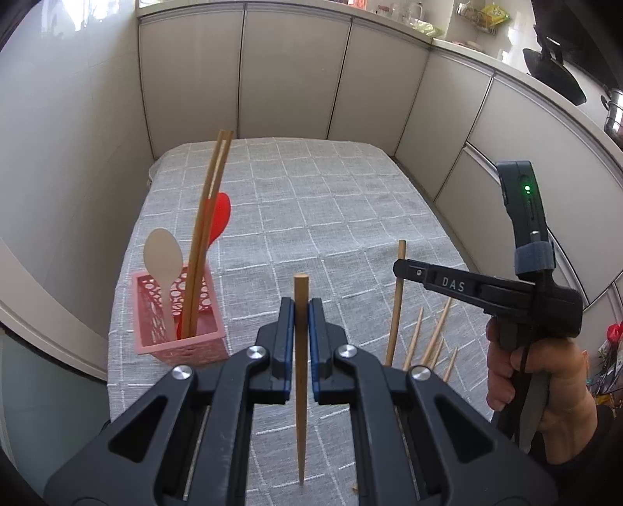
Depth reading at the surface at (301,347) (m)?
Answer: 0.102
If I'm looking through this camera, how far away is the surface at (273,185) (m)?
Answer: 0.442
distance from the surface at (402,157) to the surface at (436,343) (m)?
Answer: 1.028
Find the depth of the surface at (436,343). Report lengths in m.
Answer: 0.278
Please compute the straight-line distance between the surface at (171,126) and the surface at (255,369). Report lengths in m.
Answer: 0.973
